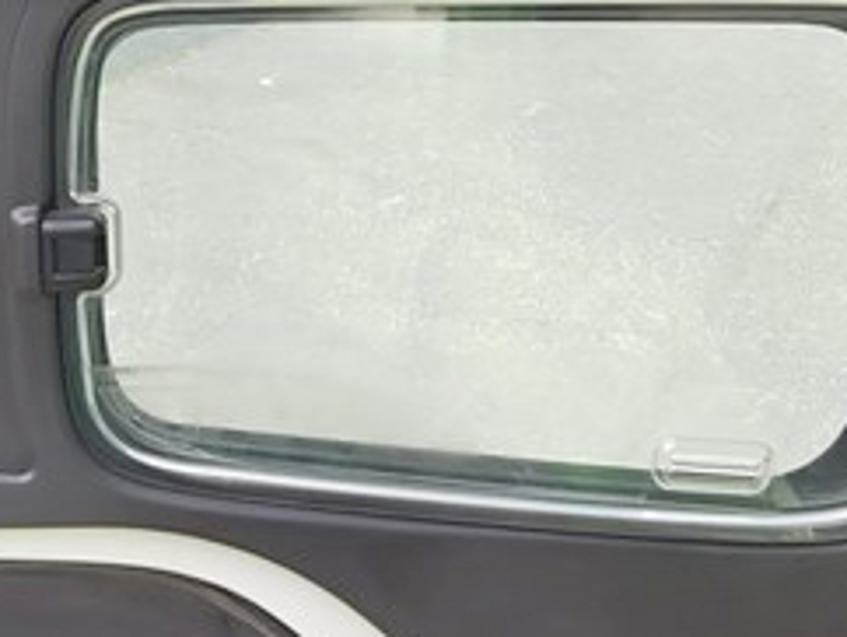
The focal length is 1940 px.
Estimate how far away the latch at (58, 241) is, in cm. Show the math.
Edge pixels: (15, 235), (121, 235)
Actual size: about 7.0 cm
Size in the image = 121 - 15 = 106 px
Distance = focal length * actual size / size in the image = 1940 * 7.0 / 106 = 128.1 cm
